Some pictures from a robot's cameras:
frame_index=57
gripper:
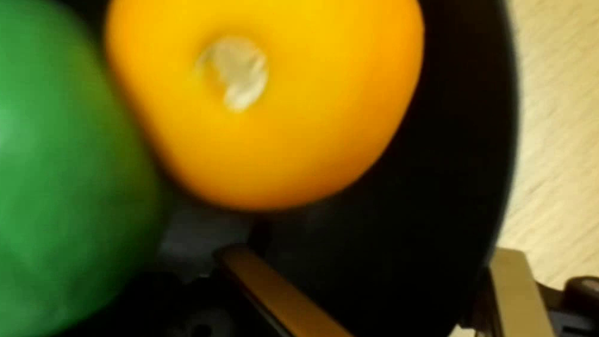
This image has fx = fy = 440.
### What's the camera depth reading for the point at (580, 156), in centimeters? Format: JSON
{"value_cm": 17.3}

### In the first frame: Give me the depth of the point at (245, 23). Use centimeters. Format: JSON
{"value_cm": 8.9}

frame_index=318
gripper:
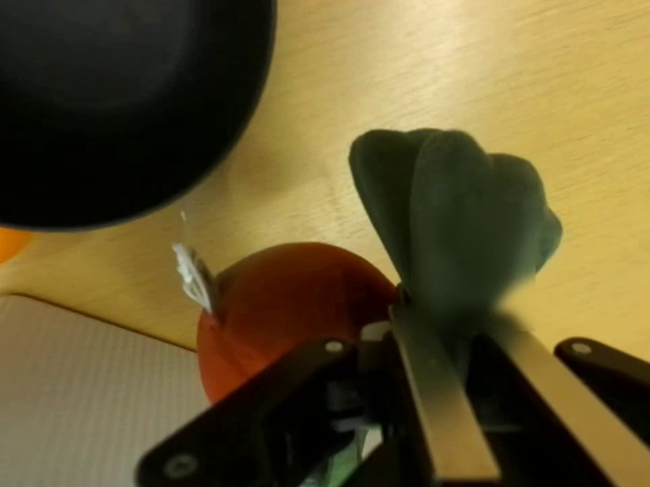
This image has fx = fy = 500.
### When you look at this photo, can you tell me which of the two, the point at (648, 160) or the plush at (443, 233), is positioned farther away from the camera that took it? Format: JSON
{"value": "point at (648, 160)"}

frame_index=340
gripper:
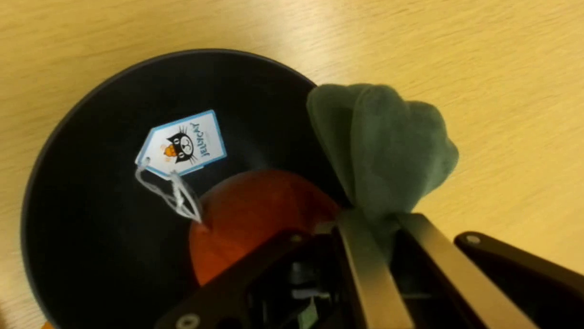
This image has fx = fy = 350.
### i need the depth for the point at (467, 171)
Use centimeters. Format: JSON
{"value_cm": 33.3}

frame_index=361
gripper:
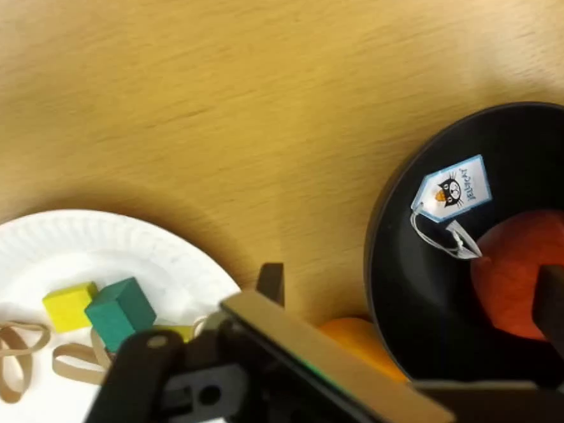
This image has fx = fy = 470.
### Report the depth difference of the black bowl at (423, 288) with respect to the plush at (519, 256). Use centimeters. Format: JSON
{"value_cm": 6.0}

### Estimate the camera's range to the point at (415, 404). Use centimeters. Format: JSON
{"value_cm": 7.6}

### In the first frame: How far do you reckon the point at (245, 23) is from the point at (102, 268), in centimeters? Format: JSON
{"value_cm": 6.1}

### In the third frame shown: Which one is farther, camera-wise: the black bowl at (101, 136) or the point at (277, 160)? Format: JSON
{"value": "point at (277, 160)"}

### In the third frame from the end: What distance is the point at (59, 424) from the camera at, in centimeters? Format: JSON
{"value_cm": 26.0}

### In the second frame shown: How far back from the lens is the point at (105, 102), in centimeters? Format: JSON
{"value_cm": 24.8}

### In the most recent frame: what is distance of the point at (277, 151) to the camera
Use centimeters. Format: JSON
{"value_cm": 30.3}

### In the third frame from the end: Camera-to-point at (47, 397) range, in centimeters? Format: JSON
{"value_cm": 26.6}

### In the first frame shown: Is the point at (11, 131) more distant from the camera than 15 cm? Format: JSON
{"value": false}

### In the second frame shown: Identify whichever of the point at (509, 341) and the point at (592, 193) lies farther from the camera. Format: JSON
{"value": "point at (592, 193)"}

